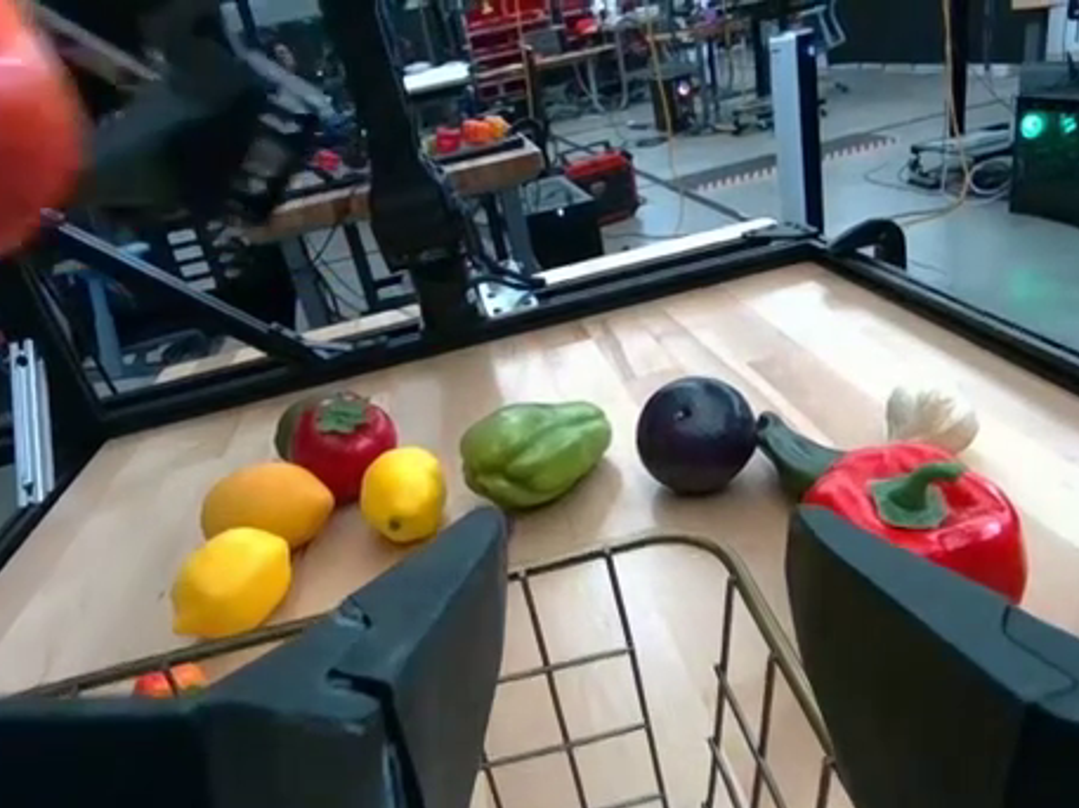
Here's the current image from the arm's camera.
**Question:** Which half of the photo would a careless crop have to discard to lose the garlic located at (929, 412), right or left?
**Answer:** right

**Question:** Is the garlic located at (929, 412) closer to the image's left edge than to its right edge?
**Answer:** no

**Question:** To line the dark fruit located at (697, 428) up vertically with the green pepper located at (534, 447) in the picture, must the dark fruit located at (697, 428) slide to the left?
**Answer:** yes

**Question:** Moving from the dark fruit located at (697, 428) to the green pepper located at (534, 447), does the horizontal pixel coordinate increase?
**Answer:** no

